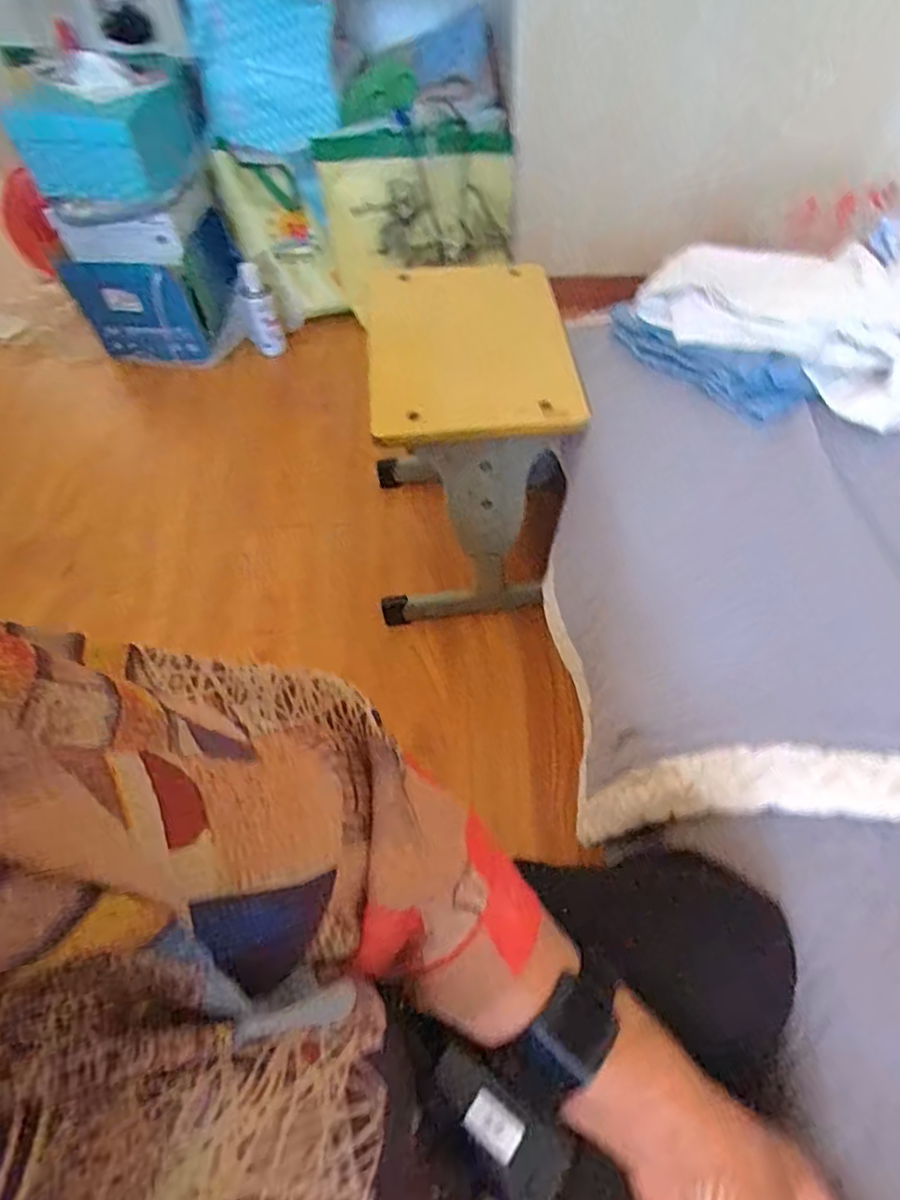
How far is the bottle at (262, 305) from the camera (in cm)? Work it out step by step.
Endpoints: (241, 262), (274, 358)
Real span ≈ 20.6 cm
Span in the image = √((274 − 241)² + (358 − 262)²) = 102 px
Focal length ≈ 650 px
Depth = focal length × real span ÷ span in the image = 650 × 20.6 ÷ 102 = 131.3 cm
